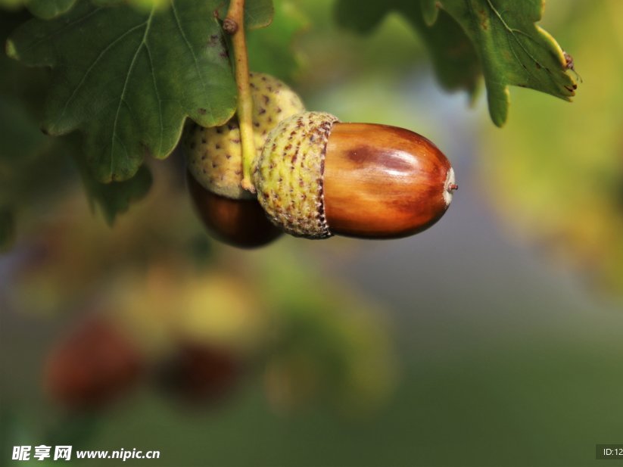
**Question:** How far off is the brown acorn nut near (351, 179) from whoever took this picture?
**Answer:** 6.6 in

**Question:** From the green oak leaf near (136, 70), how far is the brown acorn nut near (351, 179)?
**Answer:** 1.3 in

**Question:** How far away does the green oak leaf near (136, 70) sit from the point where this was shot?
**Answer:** 6.6 in

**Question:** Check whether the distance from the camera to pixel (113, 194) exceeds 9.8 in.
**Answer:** no

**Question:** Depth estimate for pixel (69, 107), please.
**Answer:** 6.6 in

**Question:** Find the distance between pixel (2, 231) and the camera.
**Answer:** 7.6 in

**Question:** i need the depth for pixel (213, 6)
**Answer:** 6.6 in

